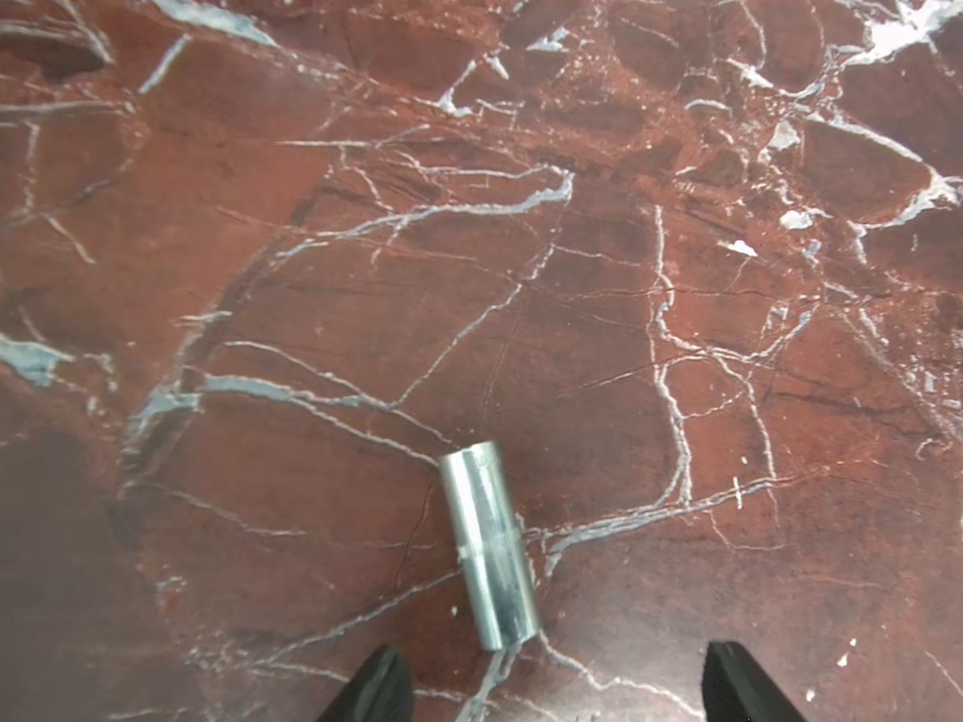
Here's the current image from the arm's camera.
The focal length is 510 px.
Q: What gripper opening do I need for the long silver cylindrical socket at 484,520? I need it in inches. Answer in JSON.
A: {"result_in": 0.6}
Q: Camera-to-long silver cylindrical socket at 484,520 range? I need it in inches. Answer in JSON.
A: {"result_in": 5.2}
